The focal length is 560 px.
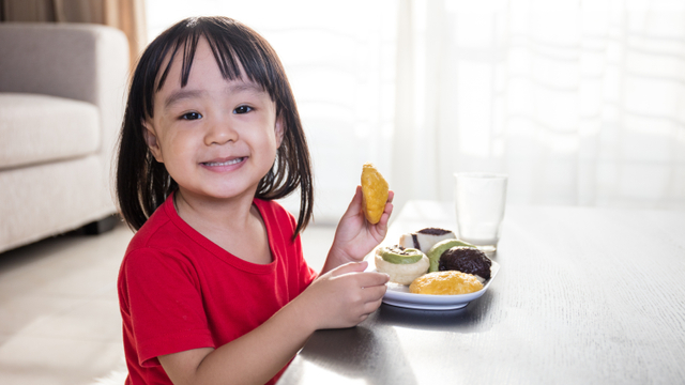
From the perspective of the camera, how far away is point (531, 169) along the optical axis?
96.0 inches

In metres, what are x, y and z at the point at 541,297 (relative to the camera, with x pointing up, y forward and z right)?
(-0.10, 0.56, 0.20)

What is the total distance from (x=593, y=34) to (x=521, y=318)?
2.15 meters

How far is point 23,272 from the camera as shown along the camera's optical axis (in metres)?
1.71

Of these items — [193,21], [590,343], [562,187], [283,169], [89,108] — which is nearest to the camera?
[590,343]

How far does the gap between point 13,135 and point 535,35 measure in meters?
1.95

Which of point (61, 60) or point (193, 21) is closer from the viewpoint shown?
point (193, 21)

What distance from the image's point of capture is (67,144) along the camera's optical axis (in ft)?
6.18

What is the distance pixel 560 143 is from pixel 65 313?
197 cm

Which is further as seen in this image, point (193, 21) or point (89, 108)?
point (89, 108)

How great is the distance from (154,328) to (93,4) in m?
2.48

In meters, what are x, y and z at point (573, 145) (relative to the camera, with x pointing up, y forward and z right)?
(0.20, 2.38, 0.97)

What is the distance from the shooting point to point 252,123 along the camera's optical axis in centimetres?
70

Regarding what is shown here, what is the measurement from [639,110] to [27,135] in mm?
2273

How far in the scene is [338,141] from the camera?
2.57 m

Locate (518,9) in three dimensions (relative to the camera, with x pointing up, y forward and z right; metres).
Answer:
(0.76, 2.35, 0.73)

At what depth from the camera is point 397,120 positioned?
2492 mm

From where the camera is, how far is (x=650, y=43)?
2.29 m

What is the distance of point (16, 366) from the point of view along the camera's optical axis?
1129 mm

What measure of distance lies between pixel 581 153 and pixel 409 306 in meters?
2.12

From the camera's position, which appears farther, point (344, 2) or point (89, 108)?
point (344, 2)

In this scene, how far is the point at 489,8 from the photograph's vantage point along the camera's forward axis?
2.38 metres

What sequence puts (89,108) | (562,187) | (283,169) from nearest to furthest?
(283,169) → (89,108) → (562,187)
